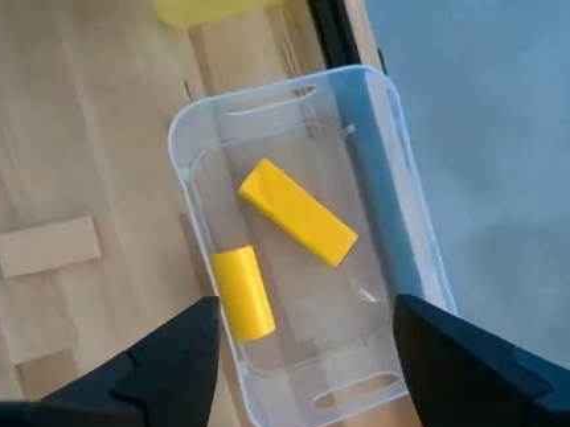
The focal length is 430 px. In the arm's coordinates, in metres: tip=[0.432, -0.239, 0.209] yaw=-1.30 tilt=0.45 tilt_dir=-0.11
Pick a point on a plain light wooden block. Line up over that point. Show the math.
Plain light wooden block: at (41, 249)
Where the gripper would land: (238, 282)
Offset right in the image ≈ -0.129 m
Offset up in the image ≈ 0.021 m
Image right, in the arm's axes = (cos(yaw), sin(yaw)) = (cos(-1.30), sin(-1.30)) = (0.267, -0.964)
Image up, in the arm's axes = (-sin(yaw), cos(yaw)) = (0.964, 0.267)
Move = offset right * image right + offset up * image up = -0.129 * (0.267, -0.964) + 0.021 * (0.964, 0.267) = (-0.014, 0.130) m
Target = tip + move = (0.432, -0.239) + (-0.014, 0.130) = (0.418, -0.109) m
Distance to move = sqrt((-0.014)^2 + 0.130^2) = 0.131 m
Lined up before moving (within 0.02 m)? 0.131 >= 0.02, so no
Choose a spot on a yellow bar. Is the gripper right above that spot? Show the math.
Yellow bar: at (273, 192)
Where the gripper would land: (238, 282)
Offset right in the image ≈ 0.025 m
Offset up in the image ≈ 0.063 m
Image right, in the arm's axes = (cos(yaw), sin(yaw)) = (cos(-1.30), sin(-1.30)) = (0.267, -0.964)
Image up, in the arm's axes = (-sin(yaw), cos(yaw)) = (0.964, 0.267)
Move = offset right * image right + offset up * image up = 0.025 * (0.267, -0.964) + 0.063 * (0.964, 0.267) = (0.067, -0.007) m
Target = tip + move = (0.432, -0.239) + (0.067, -0.007) = (0.499, -0.246) m
Distance to move = sqrt(0.067^2 + (-0.007)^2) = 0.067 m
Lined up (within 0.02 m)? 0.067 >= 0.02, so no
